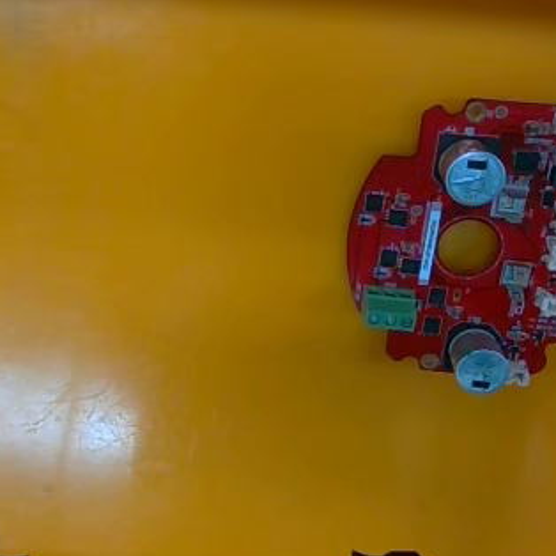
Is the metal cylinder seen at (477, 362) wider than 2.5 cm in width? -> no
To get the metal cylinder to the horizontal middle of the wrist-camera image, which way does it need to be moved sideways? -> left
